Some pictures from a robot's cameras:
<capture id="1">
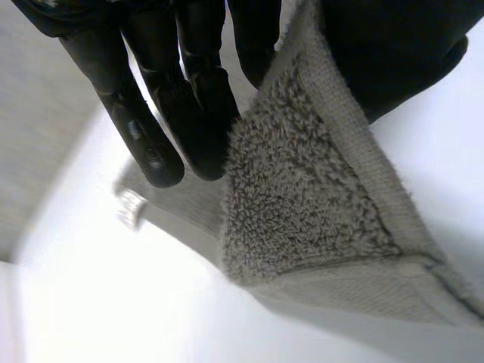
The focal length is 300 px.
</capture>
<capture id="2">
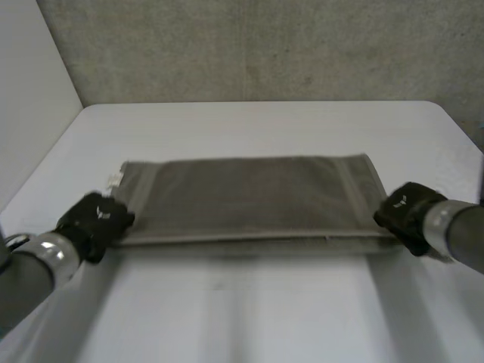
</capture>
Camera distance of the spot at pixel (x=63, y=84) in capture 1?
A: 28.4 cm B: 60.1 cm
B
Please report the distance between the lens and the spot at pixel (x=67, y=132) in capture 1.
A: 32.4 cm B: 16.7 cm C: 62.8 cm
C
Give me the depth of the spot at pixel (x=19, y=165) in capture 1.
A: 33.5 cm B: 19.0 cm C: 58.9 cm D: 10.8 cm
C
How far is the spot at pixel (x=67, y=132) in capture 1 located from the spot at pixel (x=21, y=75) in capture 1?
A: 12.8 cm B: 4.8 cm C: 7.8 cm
A
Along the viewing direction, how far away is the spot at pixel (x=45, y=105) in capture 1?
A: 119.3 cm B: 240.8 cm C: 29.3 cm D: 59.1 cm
D
